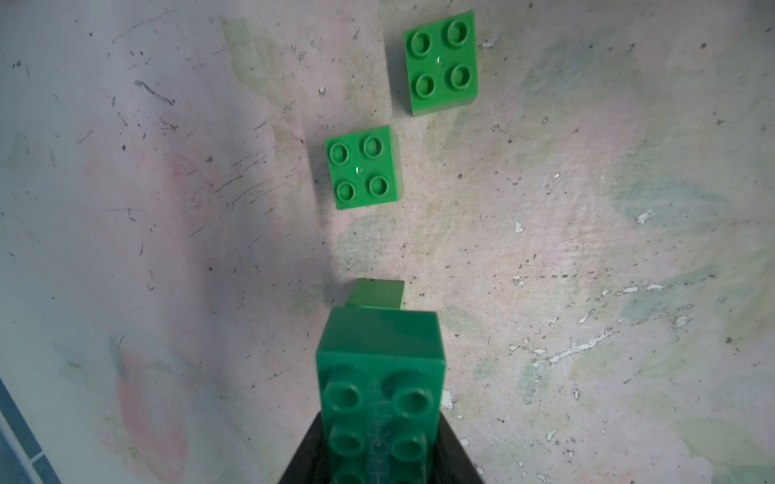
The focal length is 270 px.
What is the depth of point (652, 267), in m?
0.15
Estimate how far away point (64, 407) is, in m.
0.29
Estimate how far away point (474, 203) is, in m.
0.16
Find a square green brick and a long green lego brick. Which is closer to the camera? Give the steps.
Square green brick: pixel (440, 44), depth ≈ 12.0 cm
Long green lego brick: pixel (380, 350), depth ≈ 6.7 cm
Comparison: 6.7 < 12.0
Answer: long green lego brick
